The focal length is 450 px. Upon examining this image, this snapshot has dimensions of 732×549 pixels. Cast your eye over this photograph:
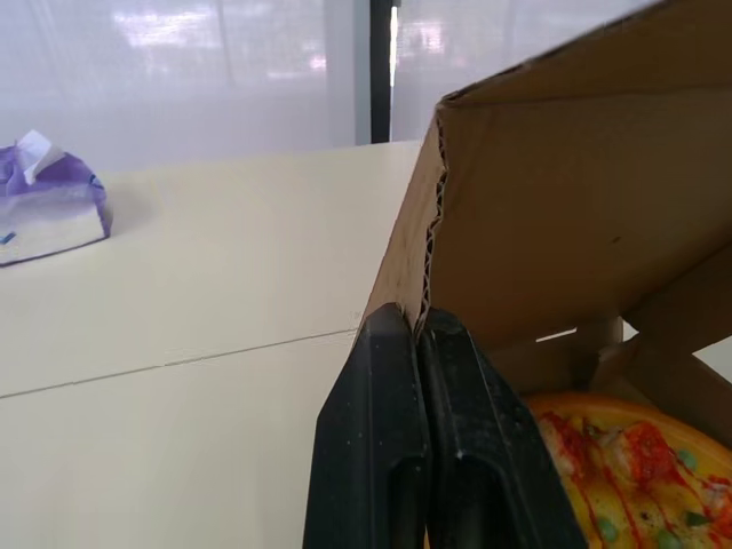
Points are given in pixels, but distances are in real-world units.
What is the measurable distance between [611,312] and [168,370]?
277 millimetres

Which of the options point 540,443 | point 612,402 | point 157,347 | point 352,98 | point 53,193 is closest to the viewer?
point 540,443

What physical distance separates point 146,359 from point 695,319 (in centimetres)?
32.9

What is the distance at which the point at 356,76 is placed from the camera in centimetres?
83.2

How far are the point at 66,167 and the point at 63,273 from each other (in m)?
0.115

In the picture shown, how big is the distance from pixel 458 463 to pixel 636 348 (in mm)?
256

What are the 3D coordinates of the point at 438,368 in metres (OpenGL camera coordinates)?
(0.011, -0.014, -0.069)

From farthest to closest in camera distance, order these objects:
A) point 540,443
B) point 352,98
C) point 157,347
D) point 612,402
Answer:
1. point 352,98
2. point 157,347
3. point 612,402
4. point 540,443

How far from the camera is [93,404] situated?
26.8cm

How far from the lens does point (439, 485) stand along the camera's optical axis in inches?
2.36

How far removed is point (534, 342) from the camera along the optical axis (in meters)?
0.265

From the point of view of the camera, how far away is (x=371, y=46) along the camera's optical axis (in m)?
0.792

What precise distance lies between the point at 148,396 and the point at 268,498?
10.8cm

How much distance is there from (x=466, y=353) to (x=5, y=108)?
879 mm

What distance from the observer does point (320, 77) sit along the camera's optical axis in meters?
0.815

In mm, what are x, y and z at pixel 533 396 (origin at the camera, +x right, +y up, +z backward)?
(95, -69, -257)

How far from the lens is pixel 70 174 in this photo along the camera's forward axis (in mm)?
423

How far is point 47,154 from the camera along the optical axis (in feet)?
1.417

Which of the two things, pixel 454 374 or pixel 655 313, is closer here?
pixel 454 374

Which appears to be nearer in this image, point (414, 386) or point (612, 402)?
point (414, 386)

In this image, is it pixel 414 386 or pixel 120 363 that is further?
pixel 120 363

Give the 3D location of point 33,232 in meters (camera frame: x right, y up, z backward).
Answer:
(-0.295, 0.038, -0.392)

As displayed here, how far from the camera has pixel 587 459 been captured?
0.220 m
